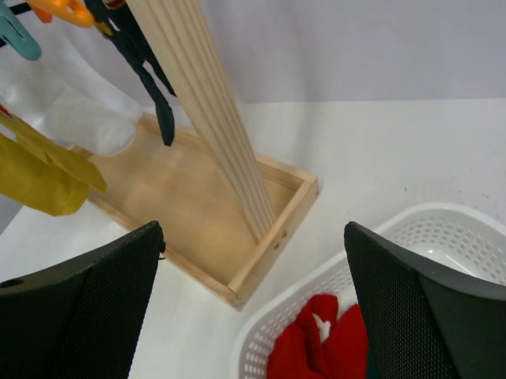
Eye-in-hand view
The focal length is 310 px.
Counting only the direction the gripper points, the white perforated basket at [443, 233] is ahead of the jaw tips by 13 cm.
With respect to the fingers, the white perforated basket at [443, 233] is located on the right.
